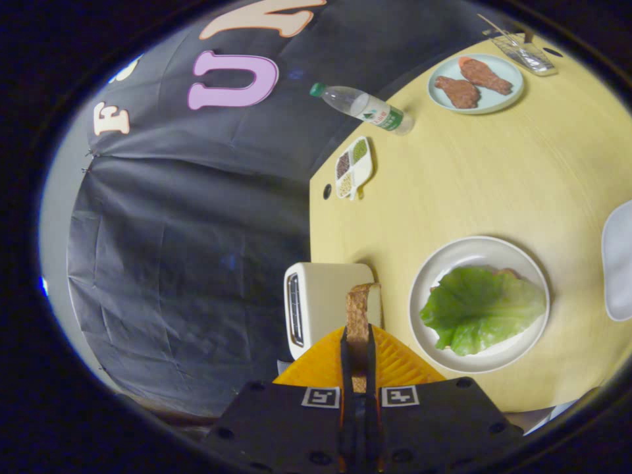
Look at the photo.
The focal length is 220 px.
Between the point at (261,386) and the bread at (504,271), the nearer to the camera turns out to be the point at (261,386).
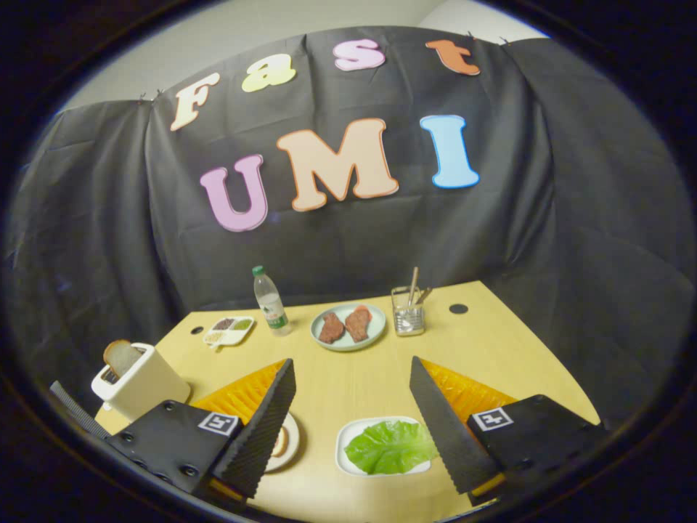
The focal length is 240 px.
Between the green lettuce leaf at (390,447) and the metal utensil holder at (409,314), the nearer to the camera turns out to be the green lettuce leaf.
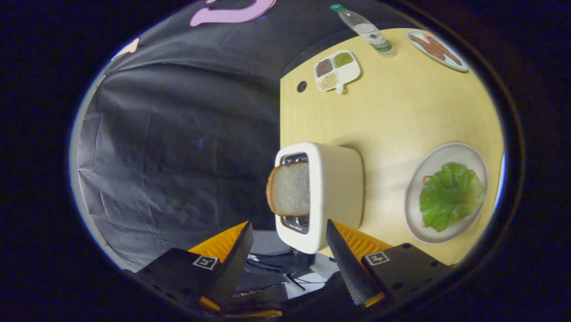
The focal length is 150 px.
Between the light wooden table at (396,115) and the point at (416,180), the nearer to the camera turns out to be the point at (416,180).
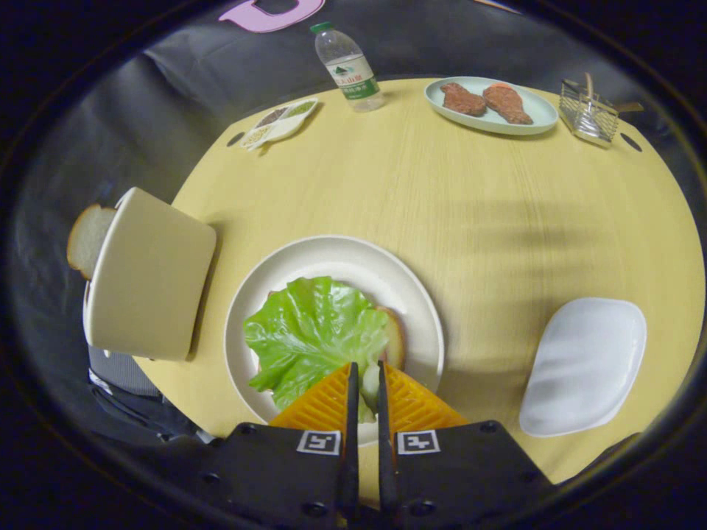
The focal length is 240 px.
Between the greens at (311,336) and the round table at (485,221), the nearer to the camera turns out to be the greens.
